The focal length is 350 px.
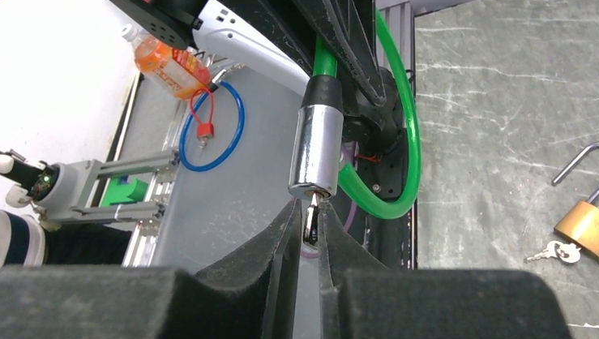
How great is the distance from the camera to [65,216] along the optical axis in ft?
2.783

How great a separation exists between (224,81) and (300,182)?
2.320 feet

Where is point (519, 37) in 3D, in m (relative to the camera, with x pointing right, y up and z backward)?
(0.333, 0.200, -0.505)

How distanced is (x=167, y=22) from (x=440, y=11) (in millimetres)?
463

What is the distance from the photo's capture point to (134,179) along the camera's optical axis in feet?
2.737

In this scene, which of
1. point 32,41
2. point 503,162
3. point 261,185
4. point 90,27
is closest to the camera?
point 503,162

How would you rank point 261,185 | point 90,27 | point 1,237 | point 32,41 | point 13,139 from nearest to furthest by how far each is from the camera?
point 261,185 → point 1,237 → point 13,139 → point 32,41 → point 90,27

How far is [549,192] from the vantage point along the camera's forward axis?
40.1 cm

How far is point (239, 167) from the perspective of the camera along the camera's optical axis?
0.683 m

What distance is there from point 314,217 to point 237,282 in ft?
0.235

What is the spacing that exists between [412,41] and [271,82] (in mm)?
297

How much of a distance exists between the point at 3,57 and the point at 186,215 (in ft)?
7.022

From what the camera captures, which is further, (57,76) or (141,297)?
(57,76)

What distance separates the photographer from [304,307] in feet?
1.628

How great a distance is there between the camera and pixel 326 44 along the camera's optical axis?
0.568 ft

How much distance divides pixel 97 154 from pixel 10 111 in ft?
1.768

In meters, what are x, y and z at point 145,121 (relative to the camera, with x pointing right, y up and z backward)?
(-1.114, 0.351, -2.618)

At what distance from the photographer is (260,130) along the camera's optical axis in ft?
2.289

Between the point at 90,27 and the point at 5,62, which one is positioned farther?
the point at 90,27

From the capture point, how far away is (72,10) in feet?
8.057

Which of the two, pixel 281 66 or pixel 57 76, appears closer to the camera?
pixel 281 66

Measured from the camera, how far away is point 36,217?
2.972ft

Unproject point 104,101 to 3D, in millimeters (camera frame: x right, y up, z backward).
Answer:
(-1392, 485, -2585)
